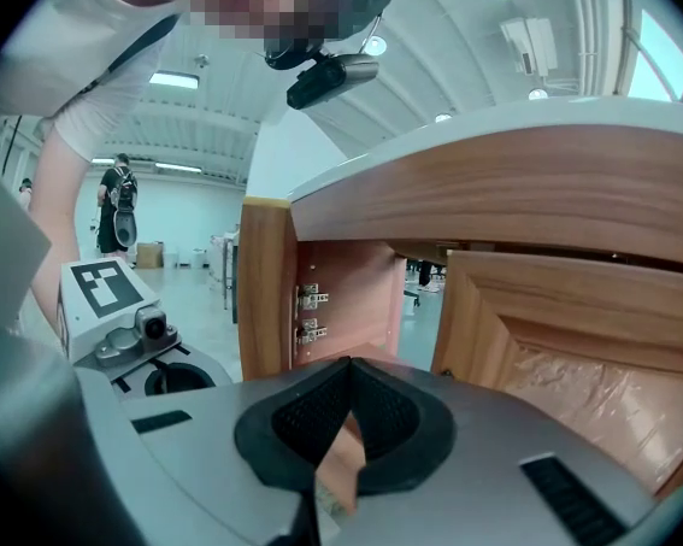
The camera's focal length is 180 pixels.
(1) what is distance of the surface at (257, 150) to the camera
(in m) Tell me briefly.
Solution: Along the camera's viewing axis, the surface at (257, 150) is 2.466 m out.
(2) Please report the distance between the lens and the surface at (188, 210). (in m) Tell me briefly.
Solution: The surface at (188, 210) is at a depth of 4.491 m.
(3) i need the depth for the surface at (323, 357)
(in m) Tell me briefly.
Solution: The depth of the surface at (323, 357) is 0.415 m.
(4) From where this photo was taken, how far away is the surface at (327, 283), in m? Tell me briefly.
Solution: The camera sees the surface at (327, 283) at a depth of 0.394 m.
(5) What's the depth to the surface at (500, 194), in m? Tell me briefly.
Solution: Seen from the camera, the surface at (500, 194) lies at a depth of 0.090 m.
